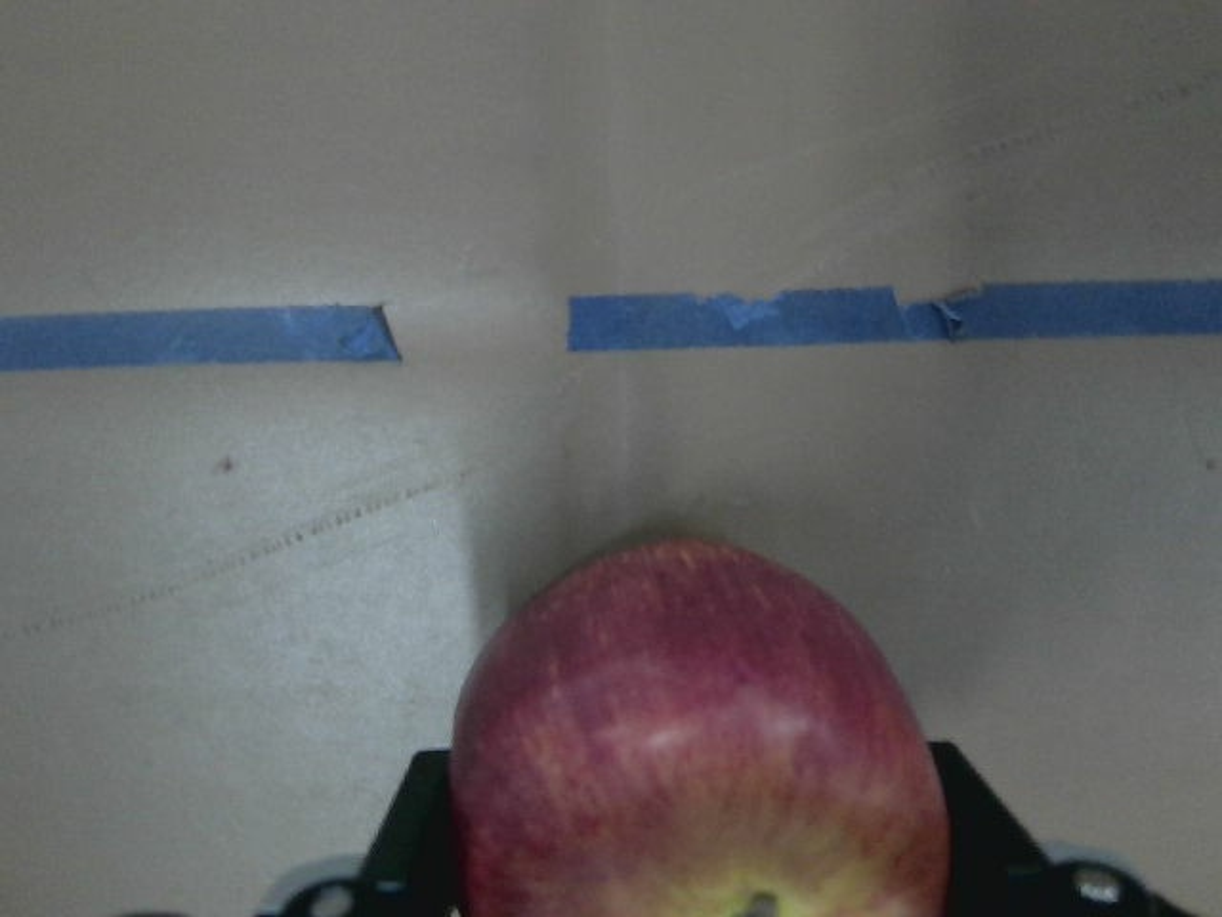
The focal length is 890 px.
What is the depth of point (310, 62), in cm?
15.6
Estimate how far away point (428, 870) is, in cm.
12.4
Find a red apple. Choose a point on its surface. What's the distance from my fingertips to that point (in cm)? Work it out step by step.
Where the fingertips would meet: pixel (680, 780), depth ≈ 16.0 cm
Red apple: pixel (690, 740), depth ≈ 12.2 cm
Forward = object depth - fingertip depth = 12.2 - 16.0 = -3.8 cm
Right of the fingertips ≈ -0.2 cm
Down from the fingertips ≈ -1.9 cm
Straight-line distance = √(forward² + right² + down²) = √((-3.8)² + (-0.2)² + (-1.9)²) = 4.3 cm
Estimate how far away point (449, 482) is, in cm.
16.9
